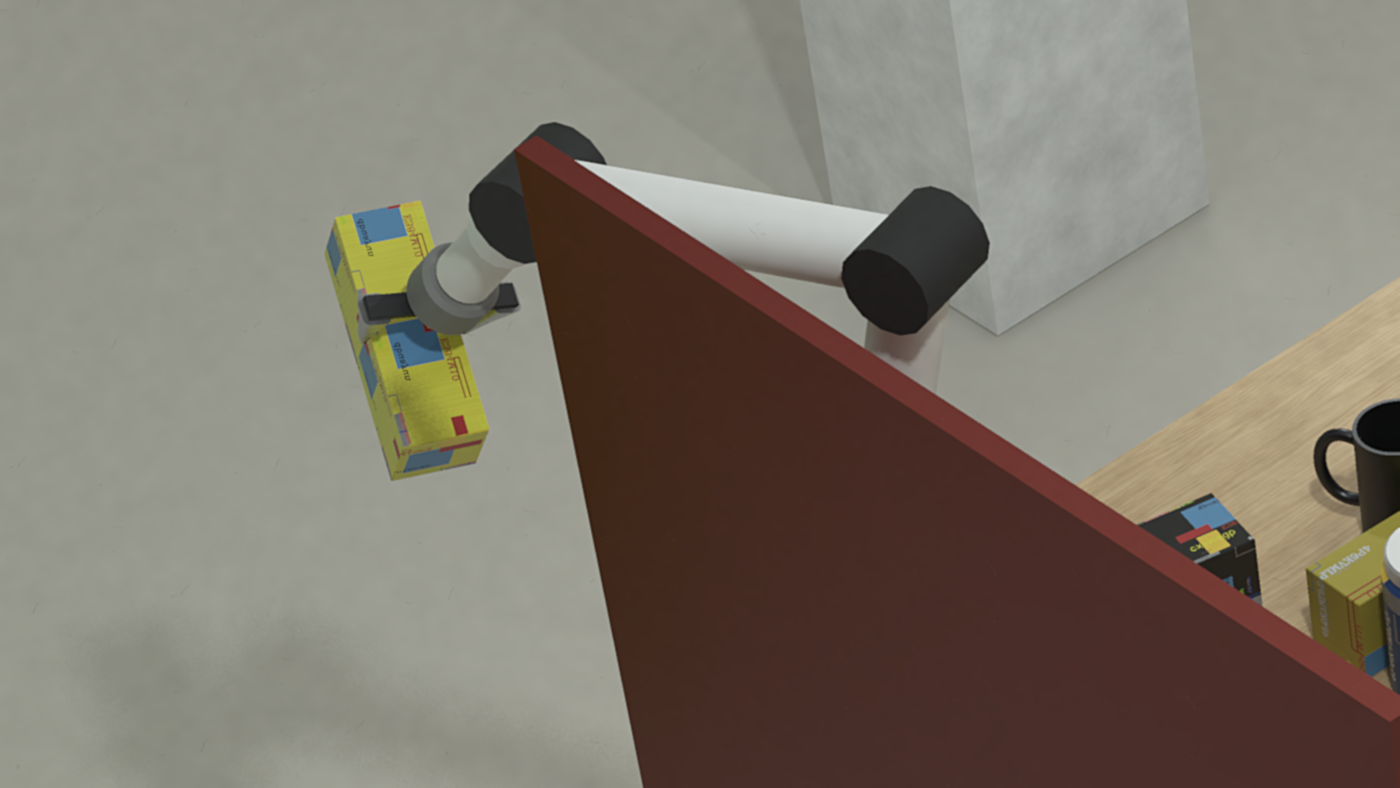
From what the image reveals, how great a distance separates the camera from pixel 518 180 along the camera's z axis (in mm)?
4446

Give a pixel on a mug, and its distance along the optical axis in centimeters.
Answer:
(1370, 462), 449.1 centimeters

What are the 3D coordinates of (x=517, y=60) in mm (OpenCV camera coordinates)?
(-201, -367, 6698)

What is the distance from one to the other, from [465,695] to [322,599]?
224mm

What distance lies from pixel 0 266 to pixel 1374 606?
2.48 metres

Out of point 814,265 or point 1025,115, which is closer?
point 814,265

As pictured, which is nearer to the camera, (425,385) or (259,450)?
(425,385)

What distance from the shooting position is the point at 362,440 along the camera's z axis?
6208mm

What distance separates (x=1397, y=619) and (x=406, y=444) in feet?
2.55

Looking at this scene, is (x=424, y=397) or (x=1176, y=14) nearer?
(x=424, y=397)

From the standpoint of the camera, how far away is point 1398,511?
14.793 ft

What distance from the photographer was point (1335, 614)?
14.547 ft

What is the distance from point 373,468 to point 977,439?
238.7 cm

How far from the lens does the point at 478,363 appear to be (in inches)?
247.27

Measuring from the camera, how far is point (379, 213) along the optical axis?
4691 mm

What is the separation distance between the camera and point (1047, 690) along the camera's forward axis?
3.91 meters

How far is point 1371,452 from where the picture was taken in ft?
14.71

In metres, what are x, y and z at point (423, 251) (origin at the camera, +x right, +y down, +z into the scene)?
(-0.213, -0.110, 4.685)
